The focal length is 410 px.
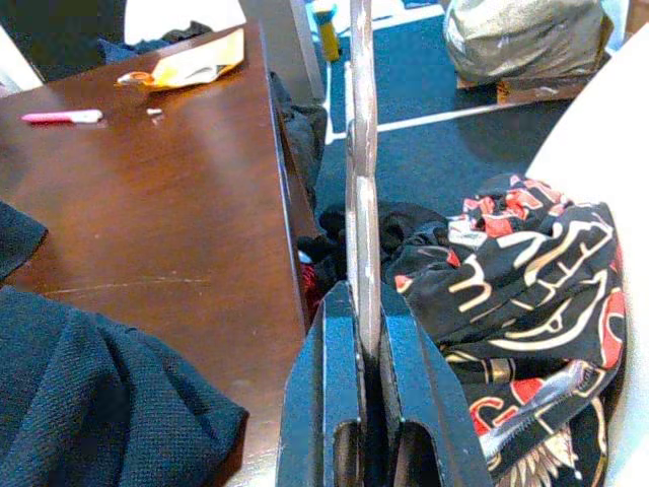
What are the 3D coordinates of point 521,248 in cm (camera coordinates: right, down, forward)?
(15.1, 0.7, 31.3)

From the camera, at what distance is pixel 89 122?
1.572 ft

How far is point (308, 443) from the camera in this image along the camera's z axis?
2.46 inches

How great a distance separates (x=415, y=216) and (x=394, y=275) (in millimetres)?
144

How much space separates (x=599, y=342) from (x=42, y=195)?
0.471 metres

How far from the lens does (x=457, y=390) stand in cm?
7.2

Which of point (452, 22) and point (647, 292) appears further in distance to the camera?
point (452, 22)

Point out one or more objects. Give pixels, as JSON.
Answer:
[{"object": "thin grey metal hanger", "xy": [361, 192]}]

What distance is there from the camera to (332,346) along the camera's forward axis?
0.078 metres

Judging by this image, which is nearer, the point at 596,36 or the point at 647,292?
the point at 647,292

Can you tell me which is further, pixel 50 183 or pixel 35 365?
pixel 50 183

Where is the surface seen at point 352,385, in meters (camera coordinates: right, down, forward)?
(0.005, 0.025, 0.070)

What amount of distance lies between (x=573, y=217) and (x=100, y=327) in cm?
33.4

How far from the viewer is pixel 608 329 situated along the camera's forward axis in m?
0.300

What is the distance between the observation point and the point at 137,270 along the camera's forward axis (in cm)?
25.8

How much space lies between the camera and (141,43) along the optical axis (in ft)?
2.945

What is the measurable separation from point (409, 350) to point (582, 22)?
1.678 meters

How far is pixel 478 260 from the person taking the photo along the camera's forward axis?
321mm
